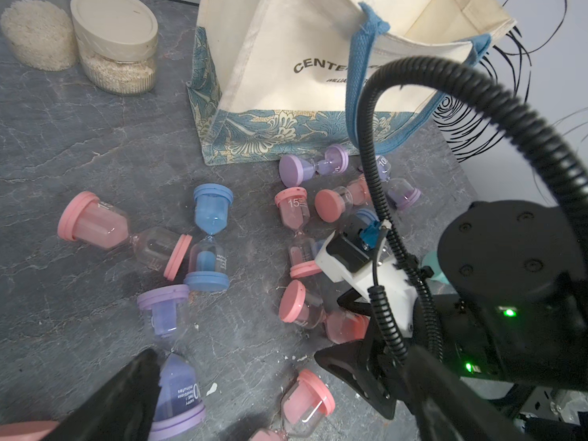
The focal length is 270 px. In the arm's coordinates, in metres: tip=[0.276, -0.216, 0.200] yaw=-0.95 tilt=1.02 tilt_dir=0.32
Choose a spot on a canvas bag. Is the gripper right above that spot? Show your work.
Canvas bag: pixel (280, 18)
Going straight down, the gripper lands at: (192, 354)
Offset right in the picture ≈ 0.002 m
Offset up in the picture ≈ 0.210 m
Picture right, in the arm's axes = (cos(yaw), sin(yaw)) = (cos(-0.95), sin(-0.95)) = (0.582, -0.813)
Picture up, in the arm's axes = (-sin(yaw), cos(yaw)) = (0.813, 0.582)
Move = offset right × picture right + offset up × picture up = 0.002 × (0.582, -0.813) + 0.210 × (0.813, 0.582) = (0.172, 0.121) m
Goal = tip + move = (0.276, -0.216) + (0.172, 0.121) = (0.448, -0.095) m
Length of the move = √(0.172² + 0.121²) = 0.210 m
Lined up (within 0.02 m)? 0.210 ≥ 0.02, so no
